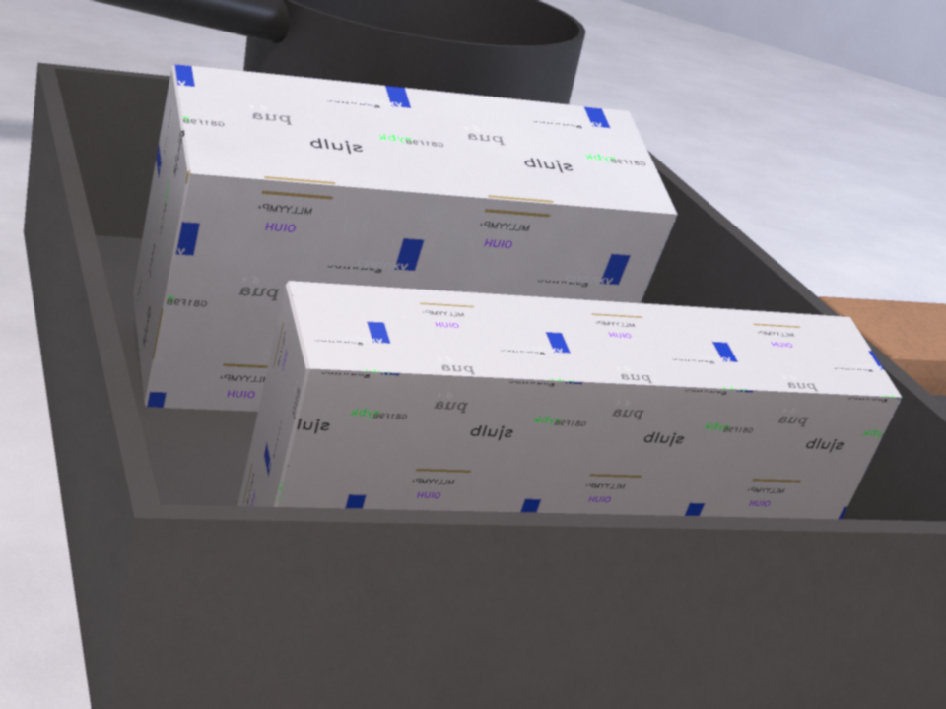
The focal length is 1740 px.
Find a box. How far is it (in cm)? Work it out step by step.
Pixel: (371, 212)
Opposite edges: (143, 233), (647, 285)
Apparent span = √((647 − 143)² + (285 − 233)²) = 507 px
Actual span ≈ 17.9 cm
Distance from the camera = focal length × actual span ÷ apparent span = 1740 × 17.9 ÷ 507 = 61.4 cm
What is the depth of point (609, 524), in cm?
42.8
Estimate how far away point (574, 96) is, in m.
1.156
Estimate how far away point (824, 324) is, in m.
0.519
